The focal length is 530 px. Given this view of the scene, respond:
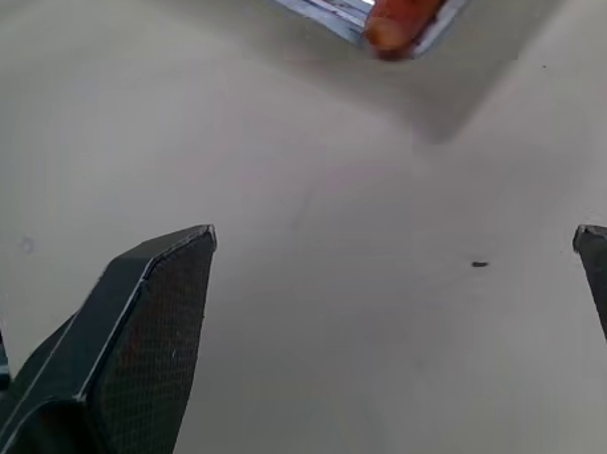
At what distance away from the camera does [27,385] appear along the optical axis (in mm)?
59

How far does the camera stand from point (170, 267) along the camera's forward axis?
0.079m

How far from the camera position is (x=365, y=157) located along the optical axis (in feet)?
0.704

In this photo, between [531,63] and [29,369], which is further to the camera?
[531,63]

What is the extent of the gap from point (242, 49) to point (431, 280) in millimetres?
142

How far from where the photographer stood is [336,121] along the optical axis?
225 millimetres

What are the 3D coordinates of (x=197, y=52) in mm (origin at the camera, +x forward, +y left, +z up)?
(250, 51, 84)

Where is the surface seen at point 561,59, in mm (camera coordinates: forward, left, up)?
(236, -120, 78)

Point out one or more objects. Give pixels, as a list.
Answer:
- tray (299, 4)

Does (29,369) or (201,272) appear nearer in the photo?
(29,369)

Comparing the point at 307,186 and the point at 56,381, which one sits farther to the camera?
the point at 307,186

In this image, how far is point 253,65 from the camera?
0.242 m

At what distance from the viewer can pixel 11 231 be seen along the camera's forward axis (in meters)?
0.212

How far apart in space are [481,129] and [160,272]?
0.179m

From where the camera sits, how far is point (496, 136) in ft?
0.710

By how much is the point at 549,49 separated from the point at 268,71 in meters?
0.132

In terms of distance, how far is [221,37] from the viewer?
25.1 cm
